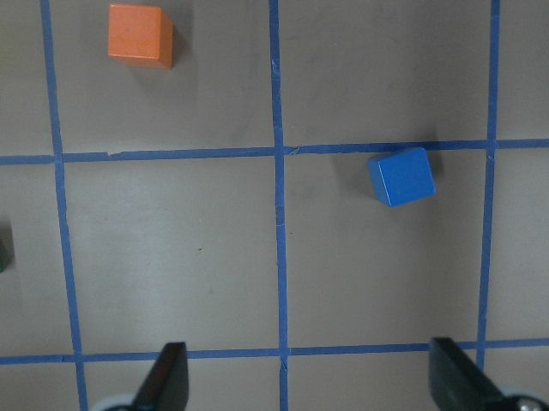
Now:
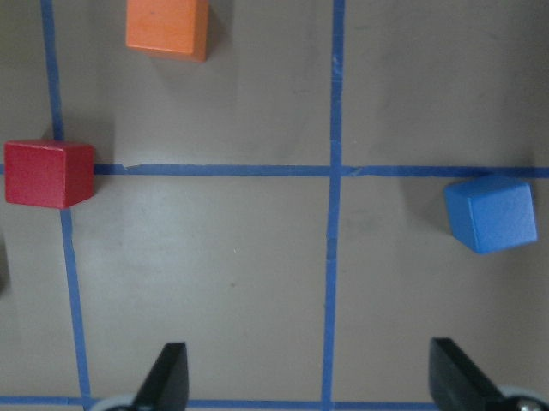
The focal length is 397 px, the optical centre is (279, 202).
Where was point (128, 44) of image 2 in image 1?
[109, 54]
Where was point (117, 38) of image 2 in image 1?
[102, 52]
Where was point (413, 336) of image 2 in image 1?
[353, 287]
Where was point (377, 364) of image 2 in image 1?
[325, 314]
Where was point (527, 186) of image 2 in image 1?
[422, 151]
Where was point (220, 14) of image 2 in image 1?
[181, 31]
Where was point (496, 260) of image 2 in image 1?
[415, 220]
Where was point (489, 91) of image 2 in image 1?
[395, 82]
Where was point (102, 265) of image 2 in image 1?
[91, 236]
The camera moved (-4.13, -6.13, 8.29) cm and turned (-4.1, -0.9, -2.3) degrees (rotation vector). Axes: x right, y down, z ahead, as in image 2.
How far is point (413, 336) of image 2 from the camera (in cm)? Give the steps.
Same point in image 1: (353, 287)
Lens distortion: small
With the camera's turn undone = (353, 287) rotated by (4.1, 0.9, 2.3) degrees = (356, 261)
Shift in y = 261 − 336 = -75 px
Pixels from centre = 261 − 202 = 59 px
Depth = (focal length × move down − pixels from centre × move ahead) ÷ shift = (397 × (-6.13) − 59 × 8.29) ÷ (-75) = (-2433.61 − 489.11) ÷ (-75) = -2922.72 ÷ (-75) = 39.0 cm
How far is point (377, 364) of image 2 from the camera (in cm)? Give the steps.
Same point in image 1: (325, 314)
Lens distortion: small
With the camera's turn undone = (325, 314) rotated by (4.1, 0.9, 2.3) degrees = (327, 286)
Shift in y = 286 − 364 = -78 px
Pixels from centre = 286 − 202 = 84 px
Depth = (focal length × move down − pixels from centre × move ahead) ÷ shift = (397 × (-6.13) − 84 × 8.29) ÷ (-78) = (-2433.61 − 696.36) ÷ (-78) = -3129.97 ÷ (-78) = 40.1 cm
